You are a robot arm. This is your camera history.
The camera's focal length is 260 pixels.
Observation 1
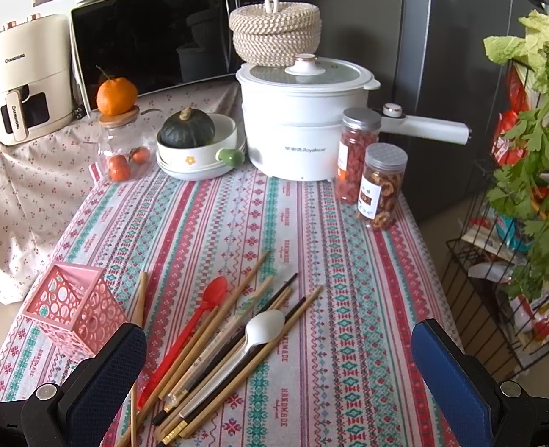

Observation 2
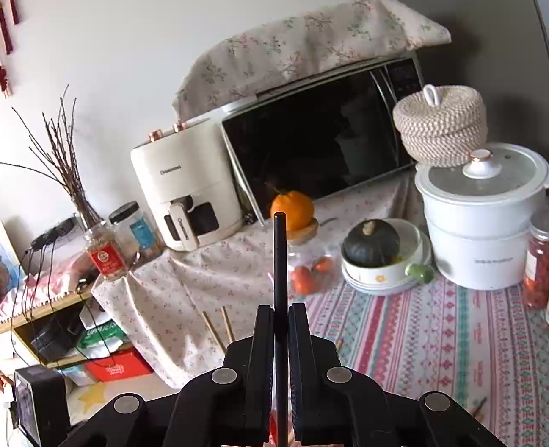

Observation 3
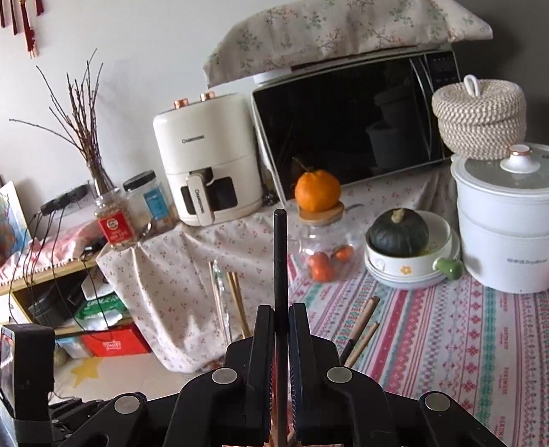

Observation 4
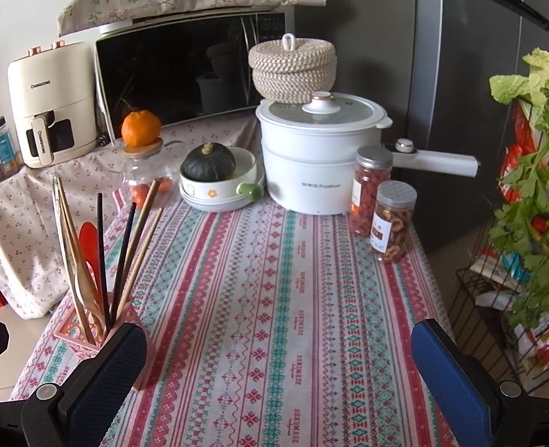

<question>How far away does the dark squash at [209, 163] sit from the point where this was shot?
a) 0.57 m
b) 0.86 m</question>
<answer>a) 0.57 m</answer>
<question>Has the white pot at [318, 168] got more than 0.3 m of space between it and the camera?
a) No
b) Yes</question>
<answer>b) Yes</answer>
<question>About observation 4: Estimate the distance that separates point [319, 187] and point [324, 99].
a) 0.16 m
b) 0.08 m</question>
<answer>a) 0.16 m</answer>
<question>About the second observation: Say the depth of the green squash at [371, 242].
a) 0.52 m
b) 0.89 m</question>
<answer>a) 0.52 m</answer>
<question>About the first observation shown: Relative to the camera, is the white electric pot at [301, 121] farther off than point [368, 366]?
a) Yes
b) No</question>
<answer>a) Yes</answer>
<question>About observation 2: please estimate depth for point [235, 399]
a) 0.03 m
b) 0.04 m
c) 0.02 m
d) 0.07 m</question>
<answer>d) 0.07 m</answer>
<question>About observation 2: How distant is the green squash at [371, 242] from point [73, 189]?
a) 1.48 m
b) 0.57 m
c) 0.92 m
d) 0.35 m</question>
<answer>c) 0.92 m</answer>
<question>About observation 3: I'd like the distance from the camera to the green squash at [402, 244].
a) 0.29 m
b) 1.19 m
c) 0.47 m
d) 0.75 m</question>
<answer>c) 0.47 m</answer>
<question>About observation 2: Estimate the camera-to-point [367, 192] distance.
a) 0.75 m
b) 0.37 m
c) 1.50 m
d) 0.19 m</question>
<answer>a) 0.75 m</answer>
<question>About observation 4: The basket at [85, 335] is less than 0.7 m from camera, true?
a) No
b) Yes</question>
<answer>b) Yes</answer>
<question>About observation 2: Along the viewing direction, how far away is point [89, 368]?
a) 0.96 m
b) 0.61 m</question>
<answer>a) 0.96 m</answer>
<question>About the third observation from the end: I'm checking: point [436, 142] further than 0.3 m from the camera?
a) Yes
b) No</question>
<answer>a) Yes</answer>
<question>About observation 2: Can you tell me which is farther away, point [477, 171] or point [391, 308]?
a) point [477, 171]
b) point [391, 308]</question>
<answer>b) point [391, 308]</answer>
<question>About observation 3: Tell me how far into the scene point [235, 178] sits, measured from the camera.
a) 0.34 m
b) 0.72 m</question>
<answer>b) 0.72 m</answer>
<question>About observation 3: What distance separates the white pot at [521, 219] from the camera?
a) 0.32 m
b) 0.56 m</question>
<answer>a) 0.32 m</answer>
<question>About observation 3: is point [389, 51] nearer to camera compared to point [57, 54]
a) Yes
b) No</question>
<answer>a) Yes</answer>
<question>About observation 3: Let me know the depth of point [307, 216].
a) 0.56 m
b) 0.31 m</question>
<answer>a) 0.56 m</answer>
